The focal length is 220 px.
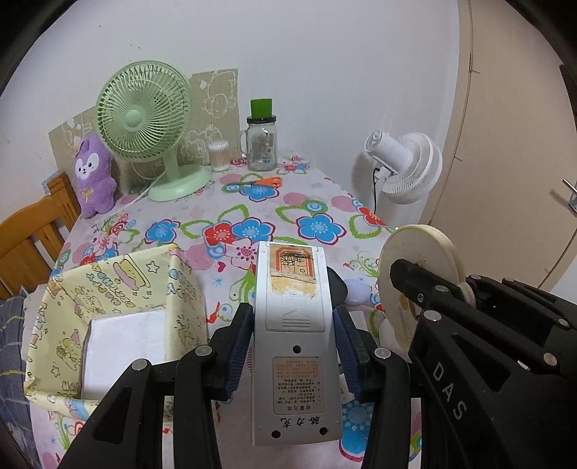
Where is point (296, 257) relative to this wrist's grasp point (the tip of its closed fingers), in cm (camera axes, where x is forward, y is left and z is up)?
(0.8, -0.4, 3.1)

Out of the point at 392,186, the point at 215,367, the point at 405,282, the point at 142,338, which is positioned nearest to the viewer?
the point at 215,367

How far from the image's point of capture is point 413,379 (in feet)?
0.206

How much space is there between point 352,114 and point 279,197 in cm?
49.7

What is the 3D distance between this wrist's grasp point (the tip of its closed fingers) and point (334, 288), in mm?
138

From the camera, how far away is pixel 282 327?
109 millimetres

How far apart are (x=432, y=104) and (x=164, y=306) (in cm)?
121.4

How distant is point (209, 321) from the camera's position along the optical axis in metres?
0.240

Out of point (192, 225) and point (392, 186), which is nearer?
point (192, 225)

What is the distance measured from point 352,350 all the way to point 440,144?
128.3 centimetres

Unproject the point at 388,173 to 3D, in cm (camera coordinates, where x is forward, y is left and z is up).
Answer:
(69.1, -34.2, 27.6)

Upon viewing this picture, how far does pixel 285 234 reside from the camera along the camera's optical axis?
354 mm

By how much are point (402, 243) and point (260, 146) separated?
46.4cm

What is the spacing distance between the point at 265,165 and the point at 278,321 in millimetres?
486

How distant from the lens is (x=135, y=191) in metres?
0.491

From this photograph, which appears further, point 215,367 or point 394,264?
point 394,264

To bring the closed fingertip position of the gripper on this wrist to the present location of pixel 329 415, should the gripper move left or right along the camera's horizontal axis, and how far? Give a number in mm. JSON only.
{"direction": "right", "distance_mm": 19}

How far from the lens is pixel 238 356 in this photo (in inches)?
3.31

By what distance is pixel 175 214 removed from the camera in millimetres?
398

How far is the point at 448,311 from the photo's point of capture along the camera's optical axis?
0.072 meters

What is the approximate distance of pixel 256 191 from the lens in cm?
45.6

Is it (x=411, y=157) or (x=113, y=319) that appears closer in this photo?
(x=113, y=319)

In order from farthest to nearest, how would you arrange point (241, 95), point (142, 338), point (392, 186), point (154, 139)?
point (392, 186) → point (241, 95) → point (154, 139) → point (142, 338)

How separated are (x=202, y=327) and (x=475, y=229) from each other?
1.243 metres

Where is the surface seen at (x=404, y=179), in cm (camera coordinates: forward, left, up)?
(65.0, -38.2, 24.4)

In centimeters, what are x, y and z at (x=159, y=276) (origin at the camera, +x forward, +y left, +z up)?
(20.0, 13.5, -2.5)

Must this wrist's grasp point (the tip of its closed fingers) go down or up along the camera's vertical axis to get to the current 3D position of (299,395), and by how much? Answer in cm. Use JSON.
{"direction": "down", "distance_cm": 3.3}
